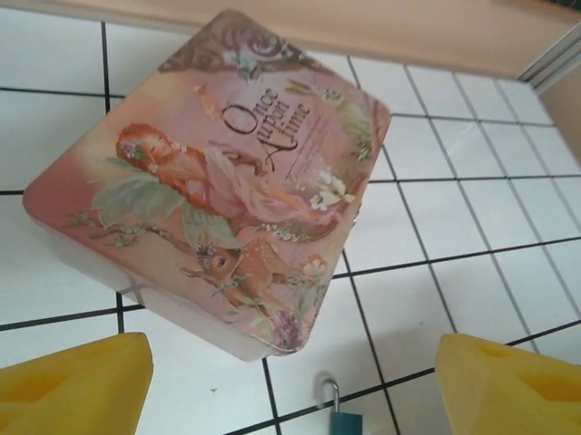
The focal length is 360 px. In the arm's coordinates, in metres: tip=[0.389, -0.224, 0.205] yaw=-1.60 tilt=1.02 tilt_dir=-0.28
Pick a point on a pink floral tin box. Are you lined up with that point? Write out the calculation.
Pink floral tin box: pixel (217, 172)
Where the gripper would land if lowered straight down: (189, 391)
Offset right in the picture: about -0.011 m, ignoring height (the point only appears right of the landing spot because of the viewpoint)
Offset up in the picture: about 0.127 m
Picture right, in the arm's axes = (cos(yaw), sin(yaw)) = (cos(-1.60), sin(-1.60)) = (-0.029, -1.000)
Picture up, in the arm's axes = (-sin(yaw), cos(yaw)) = (1.000, -0.029)
Move = offset right * picture right + offset up * picture up = -0.011 * (-0.029, -1.000) + 0.127 * (1.000, -0.029) = (0.127, 0.007) m
Goal = tip + move = (0.389, -0.224) + (0.127, 0.007) = (0.516, -0.217) m
Distance to move = sqrt(0.127^2 + 0.007^2) = 0.127 m
Lined up (within 0.02 m)? 0.127 >= 0.02, so no
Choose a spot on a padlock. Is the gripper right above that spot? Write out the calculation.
Padlock: pixel (344, 420)
Where the gripper would land if lowered straight down: (189, 391)
Offset right in the picture: about 0.119 m
Offset up in the picture: about -0.018 m
Picture right, in the arm's axes = (cos(yaw), sin(yaw)) = (cos(-1.60), sin(-1.60)) = (-0.029, -1.000)
Picture up, in the arm's axes = (-sin(yaw), cos(yaw)) = (1.000, -0.029)
Move = offset right * picture right + offset up * picture up = 0.119 * (-0.029, -1.000) + (-0.018) * (1.000, -0.029) = (-0.021, -0.118) m
Goal = tip + move = (0.389, -0.224) + (-0.021, -0.118) = (0.368, -0.342) m
Distance to move = sqrt((-0.021)^2 + (-0.118)^2) = 0.120 m
Lined up (within 0.02 m)? 0.120 >= 0.02, so no
